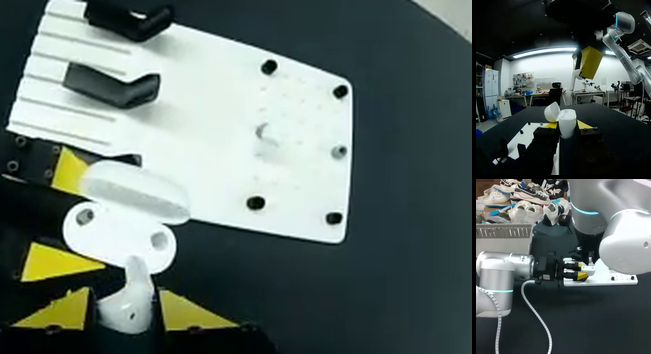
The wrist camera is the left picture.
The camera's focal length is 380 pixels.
Please report the distance between the lens and the glossy white earbud case at [120, 208]. Round it.
approximately 0.16 m
Please report the distance between the lens and the spot at [91, 116]. Round it.
approximately 0.27 m
Please report the distance between the lens and the flat white stand board at [273, 100]. Round it.
approximately 0.33 m
